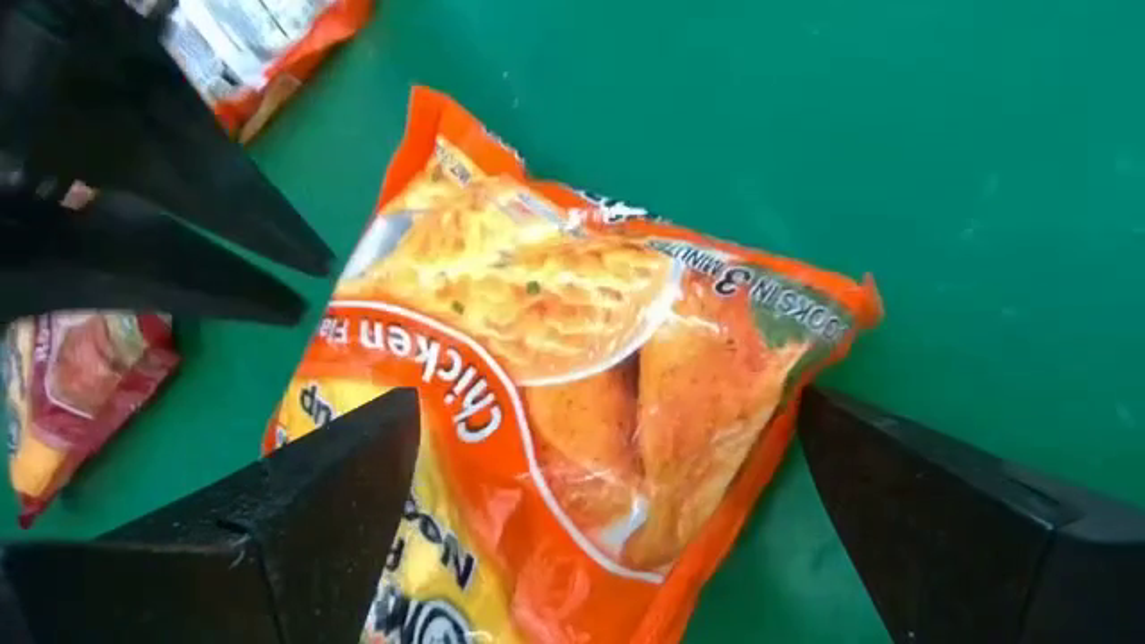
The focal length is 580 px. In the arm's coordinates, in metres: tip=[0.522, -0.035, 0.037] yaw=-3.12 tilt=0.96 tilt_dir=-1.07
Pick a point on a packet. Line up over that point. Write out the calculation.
Packet: at (610, 342)
Spot straight below the gripper: (624, 421)
Offset right in the image: about 0.003 m
Offset up in the image: about 0.011 m
Image right, in the arm's axes = (cos(yaw), sin(yaw)) = (cos(-3.12), sin(-3.12)) = (-1.000, -0.022)
Image up, in the arm's axes = (-sin(yaw), cos(yaw)) = (0.022, -1.000)
Move = offset right * image right + offset up * image up = 0.003 * (-1.000, -0.022) + 0.011 * (0.022, -1.000) = (-0.003, -0.011) m
New position = tip + move = (0.522, -0.035) + (-0.003, -0.011) = (0.519, -0.046) m
Length of the move = sqrt((-0.003)^2 + (-0.011)^2) = 0.011 m
Already lined up (within 0.02 m)? 0.011 < 0.02, so yes
